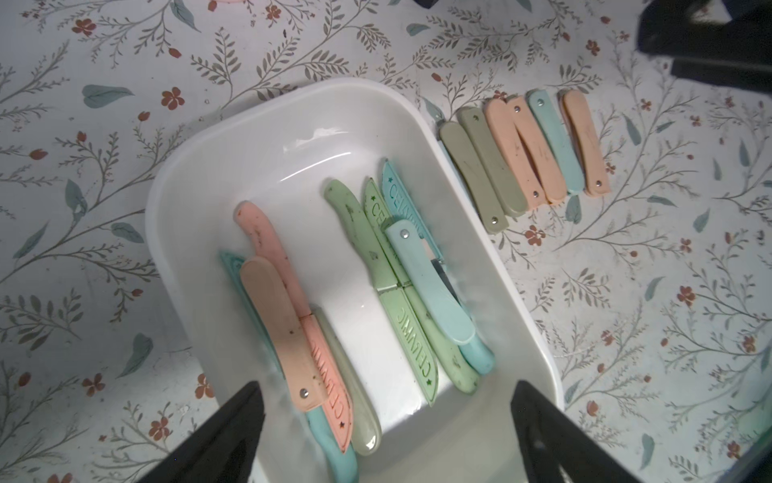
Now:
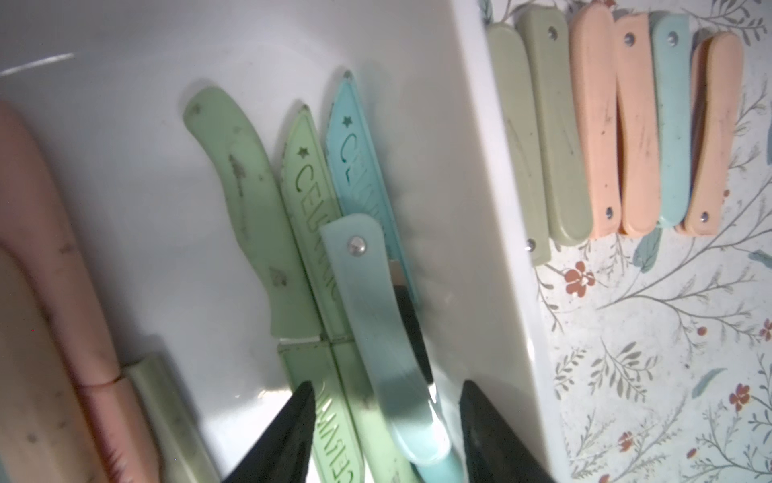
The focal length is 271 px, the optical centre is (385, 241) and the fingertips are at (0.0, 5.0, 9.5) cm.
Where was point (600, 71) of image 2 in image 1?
[505, 127]
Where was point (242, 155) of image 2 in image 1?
[350, 203]
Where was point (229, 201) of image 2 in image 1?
[346, 226]
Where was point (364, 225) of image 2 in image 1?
[406, 224]
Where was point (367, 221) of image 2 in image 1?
[407, 222]
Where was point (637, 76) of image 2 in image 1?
[527, 124]
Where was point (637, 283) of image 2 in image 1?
[574, 231]
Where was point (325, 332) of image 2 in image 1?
[399, 281]
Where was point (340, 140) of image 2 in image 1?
[388, 189]
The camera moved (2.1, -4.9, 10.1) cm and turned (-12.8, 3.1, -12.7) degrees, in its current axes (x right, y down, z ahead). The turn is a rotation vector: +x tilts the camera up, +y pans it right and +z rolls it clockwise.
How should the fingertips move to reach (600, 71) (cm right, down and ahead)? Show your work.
In image 1: (505, 127)
Lens distortion: small
Without the rotation = (505, 127) rotated by (12.8, -3.1, 12.7) degrees = (532, 84)
Shift in x = 532 - 600 = -68 px
Pixels from centre = 532 - 385 = 147 px
Depth = (focal length * move right - pixels from centre * move ahead) / shift = (271 * 2.1 - 147 * 10.1) / (-68) = (569.1 - 1484.7) / (-68) = -915.6 / (-68) = 13.5 cm
Right of the camera: about 10.8 cm
Down from the camera: about -8.0 cm
Offset = (right, down, depth) - fingertips = (10.8, -8.0, 13.5) - (0.0, 5.0, 9.5) = (10.8, -13.0, 4.0) cm
Would the fingertips close on that exact spot? no
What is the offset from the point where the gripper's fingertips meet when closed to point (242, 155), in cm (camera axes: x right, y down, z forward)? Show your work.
In image 1: (350, 203)
Lens distortion: small
Without the rotation = (350, 203) rotated by (12.8, -3.1, 12.7) degrees = (349, 129)
Shift in x = 349 - 242 = 107 px
Pixels from centre = 349 - 385 = -36 px
Depth = (focal length * move right - pixels from centre * move ahead) / shift = (271 * 2.1 - (-36) * 10.1) / 107 = (569.1 - (-363.6)) / 107 = 932.7 / 107 = 8.7 cm
Right of the camera: about -4.6 cm
Down from the camera: about -2.6 cm
Offset = (right, down, depth) - fingertips = (-4.6, -2.6, 8.7) - (0.0, 5.0, 9.5) = (-4.6, -7.6, -0.8) cm
Would the fingertips close on that exact spot? no
